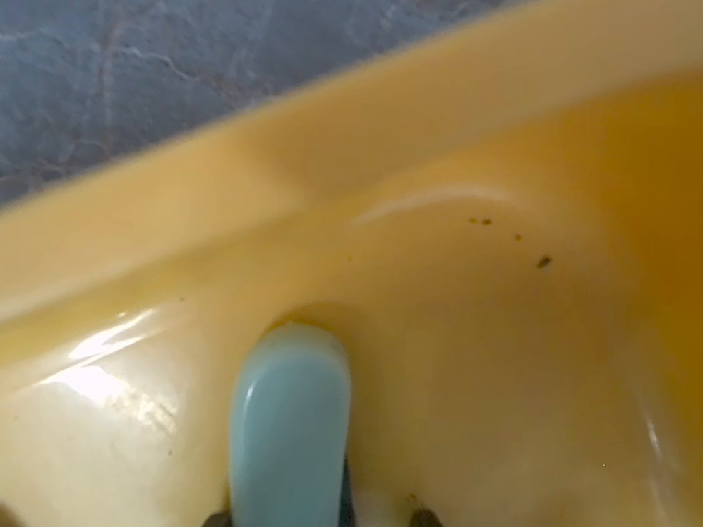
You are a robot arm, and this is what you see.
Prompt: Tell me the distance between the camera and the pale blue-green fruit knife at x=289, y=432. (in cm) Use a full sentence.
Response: The camera sees the pale blue-green fruit knife at x=289, y=432 at a depth of 8.7 centimeters.

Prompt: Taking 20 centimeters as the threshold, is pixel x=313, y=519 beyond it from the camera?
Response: no

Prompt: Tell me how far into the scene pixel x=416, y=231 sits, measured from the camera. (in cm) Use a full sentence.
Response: Looking through the camera, pixel x=416, y=231 is about 9.1 centimeters away.

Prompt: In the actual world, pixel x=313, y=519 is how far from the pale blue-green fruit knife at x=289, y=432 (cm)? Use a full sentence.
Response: Measured in 3D, the distance from pixel x=313, y=519 to the pale blue-green fruit knife at x=289, y=432 is 1.6 centimeters.

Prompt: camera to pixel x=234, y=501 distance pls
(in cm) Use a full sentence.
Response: Along the camera's viewing axis, pixel x=234, y=501 is 8.8 centimeters out.

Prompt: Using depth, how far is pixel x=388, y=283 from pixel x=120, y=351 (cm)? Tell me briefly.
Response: Straight-line distance, pixel x=388, y=283 to pixel x=120, y=351: 5.2 centimeters.

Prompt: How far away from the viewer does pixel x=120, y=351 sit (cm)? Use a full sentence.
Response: The image puts pixel x=120, y=351 at a depth of 9.0 centimeters.

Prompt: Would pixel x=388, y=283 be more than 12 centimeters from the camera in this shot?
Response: no

